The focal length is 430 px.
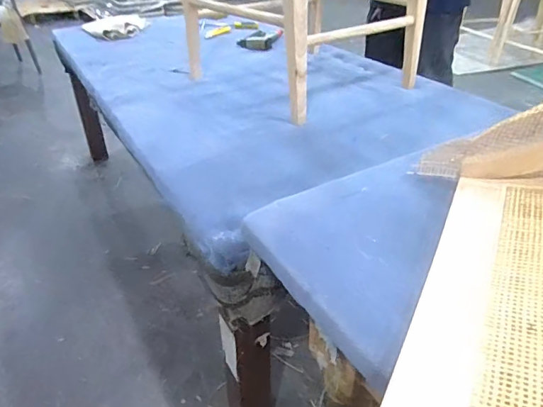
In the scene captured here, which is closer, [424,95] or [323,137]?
[323,137]

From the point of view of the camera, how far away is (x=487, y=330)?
1.183ft

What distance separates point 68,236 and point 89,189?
33.7 cm

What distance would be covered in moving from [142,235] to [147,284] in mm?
277

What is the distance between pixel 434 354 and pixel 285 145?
684mm

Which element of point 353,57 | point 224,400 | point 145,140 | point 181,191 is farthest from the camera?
point 353,57

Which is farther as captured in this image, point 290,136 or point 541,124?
point 290,136

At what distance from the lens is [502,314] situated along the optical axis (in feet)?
1.222

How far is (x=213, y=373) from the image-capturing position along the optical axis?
46.95 inches

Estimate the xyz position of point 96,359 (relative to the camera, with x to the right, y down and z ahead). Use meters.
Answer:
(-0.502, 0.445, 1.224)

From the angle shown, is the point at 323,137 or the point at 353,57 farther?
the point at 353,57

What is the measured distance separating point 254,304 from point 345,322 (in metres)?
0.405

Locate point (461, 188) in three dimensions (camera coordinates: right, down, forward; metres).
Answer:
(0.243, -0.020, 0.548)

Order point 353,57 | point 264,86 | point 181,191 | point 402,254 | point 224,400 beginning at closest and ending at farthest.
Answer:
point 402,254 → point 181,191 → point 224,400 → point 264,86 → point 353,57

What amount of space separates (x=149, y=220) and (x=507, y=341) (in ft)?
5.191

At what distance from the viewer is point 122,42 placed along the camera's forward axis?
1804 millimetres

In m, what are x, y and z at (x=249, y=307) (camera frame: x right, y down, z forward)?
(-0.041, 0.192, 0.792)

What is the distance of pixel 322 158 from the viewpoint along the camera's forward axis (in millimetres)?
938

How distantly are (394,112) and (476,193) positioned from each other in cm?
63.4

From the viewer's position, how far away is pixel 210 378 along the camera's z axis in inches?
46.52

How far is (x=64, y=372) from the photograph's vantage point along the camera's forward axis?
1.183m

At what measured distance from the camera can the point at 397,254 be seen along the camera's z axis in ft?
1.591

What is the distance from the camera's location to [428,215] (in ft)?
1.748
